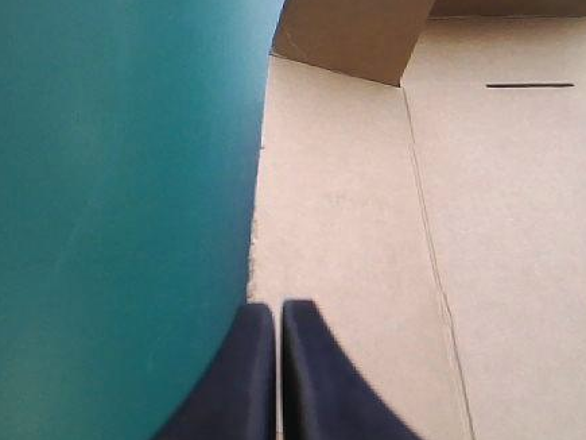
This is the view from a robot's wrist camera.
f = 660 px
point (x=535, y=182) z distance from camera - 39.9cm
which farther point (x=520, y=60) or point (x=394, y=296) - point (x=520, y=60)
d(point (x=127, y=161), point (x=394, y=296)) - 19.5cm
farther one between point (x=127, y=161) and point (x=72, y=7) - point (x=72, y=7)
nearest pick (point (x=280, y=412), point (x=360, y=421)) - point (x=360, y=421)
